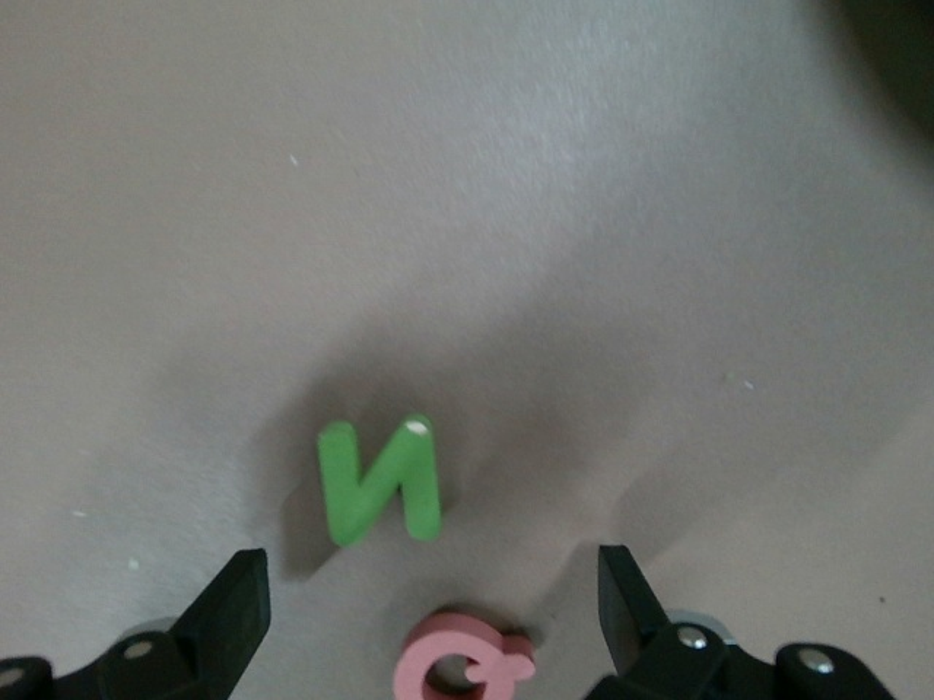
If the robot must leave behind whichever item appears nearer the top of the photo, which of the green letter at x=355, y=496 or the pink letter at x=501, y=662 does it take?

The pink letter

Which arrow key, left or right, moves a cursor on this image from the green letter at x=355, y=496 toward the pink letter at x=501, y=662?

Right

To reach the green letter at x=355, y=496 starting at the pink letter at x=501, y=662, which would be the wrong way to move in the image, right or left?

Right

